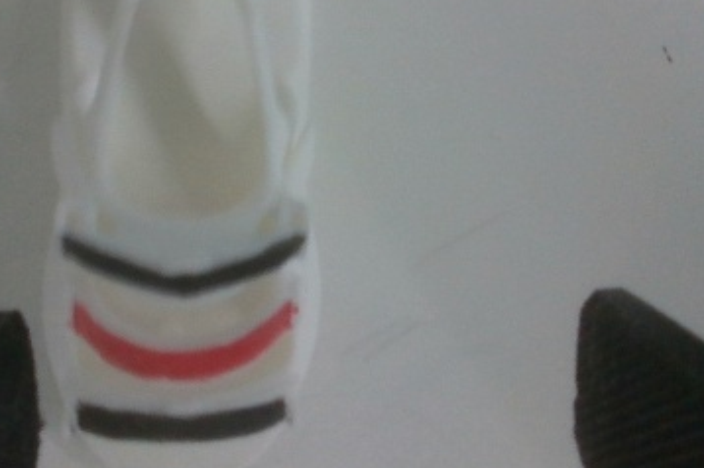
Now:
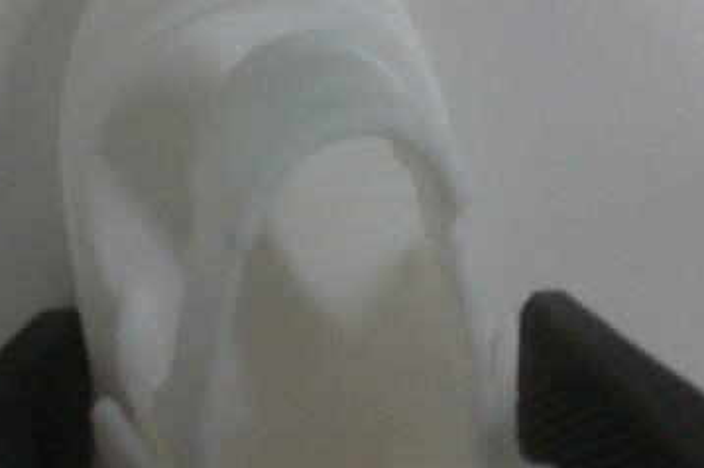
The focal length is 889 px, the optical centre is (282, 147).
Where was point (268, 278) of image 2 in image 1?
[239, 107]
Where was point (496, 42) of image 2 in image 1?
out of view
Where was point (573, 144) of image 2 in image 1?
[458, 39]
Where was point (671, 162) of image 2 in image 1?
[530, 59]
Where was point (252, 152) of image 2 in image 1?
[232, 21]
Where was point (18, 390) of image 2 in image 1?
on the gripper
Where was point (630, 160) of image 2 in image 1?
[499, 54]
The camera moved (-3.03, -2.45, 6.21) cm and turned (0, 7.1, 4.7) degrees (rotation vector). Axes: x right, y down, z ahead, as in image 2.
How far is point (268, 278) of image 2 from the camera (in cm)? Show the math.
Match in image 1: (239, 107)
Lens distortion: small
With the camera's turn undone = (239, 107) rotated by (0, -7.1, -4.7) degrees = (124, 115)
Disparity in y = 115 - 278 = -163 px
Pixels from centre = 115 - 147 = -32 px
Depth = (focal length * move down - pixels from centre * move ahead) / disparity = (889 * (-2.45) - (-32) * 6.21) / (-163) = (-2178.05 - (-198.72)) / (-163) = -1979.33 / (-163) = 12.1 cm
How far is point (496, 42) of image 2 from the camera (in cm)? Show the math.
Match in image 1: out of view, so can't triangulate
Depth by eye ≈ 12.3 cm
